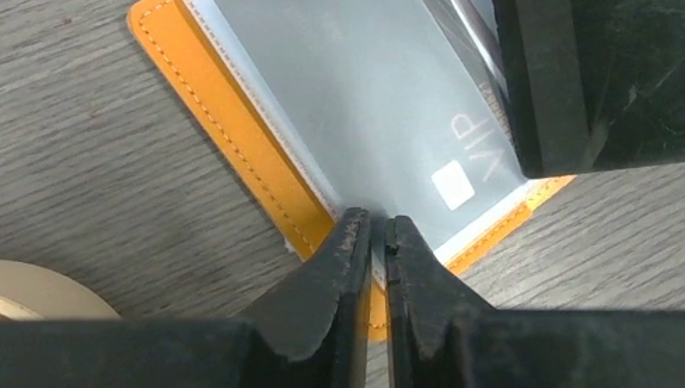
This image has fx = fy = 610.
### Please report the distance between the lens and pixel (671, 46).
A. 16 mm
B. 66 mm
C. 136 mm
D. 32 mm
C

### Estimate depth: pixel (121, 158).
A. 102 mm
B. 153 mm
B

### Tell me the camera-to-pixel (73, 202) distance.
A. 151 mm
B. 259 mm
A

